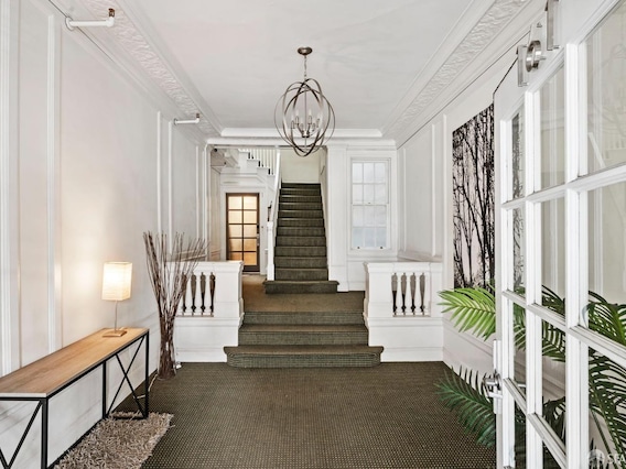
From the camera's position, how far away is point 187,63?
12.0 feet

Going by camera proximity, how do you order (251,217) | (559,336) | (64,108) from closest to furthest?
1. (559,336)
2. (64,108)
3. (251,217)

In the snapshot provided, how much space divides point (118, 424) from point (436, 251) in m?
3.43

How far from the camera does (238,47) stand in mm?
3344

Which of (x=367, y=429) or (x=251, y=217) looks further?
(x=251, y=217)

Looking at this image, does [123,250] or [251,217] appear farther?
[251,217]

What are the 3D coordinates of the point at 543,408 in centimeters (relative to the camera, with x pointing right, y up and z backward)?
(60, -45, -109)

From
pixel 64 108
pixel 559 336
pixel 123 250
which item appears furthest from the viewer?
pixel 123 250

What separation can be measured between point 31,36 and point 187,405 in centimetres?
272

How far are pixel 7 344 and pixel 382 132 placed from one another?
521 cm

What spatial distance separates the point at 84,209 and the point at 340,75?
2528 millimetres

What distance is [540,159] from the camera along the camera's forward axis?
43.5 inches

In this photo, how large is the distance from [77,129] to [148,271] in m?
1.64

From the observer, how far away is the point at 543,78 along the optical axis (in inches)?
41.3

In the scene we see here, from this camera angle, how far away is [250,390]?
3674mm

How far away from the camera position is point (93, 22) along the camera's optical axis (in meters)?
2.53

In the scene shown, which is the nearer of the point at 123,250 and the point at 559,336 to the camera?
the point at 559,336

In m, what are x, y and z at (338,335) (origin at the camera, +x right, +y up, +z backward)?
(0.28, -1.10, -4.54)

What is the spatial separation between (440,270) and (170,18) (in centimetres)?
343

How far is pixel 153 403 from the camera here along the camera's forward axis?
11.0 ft

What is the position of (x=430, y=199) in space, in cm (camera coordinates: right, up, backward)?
(136, 40, -485)

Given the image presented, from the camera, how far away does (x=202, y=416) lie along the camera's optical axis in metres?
3.12

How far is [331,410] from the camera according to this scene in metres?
3.24
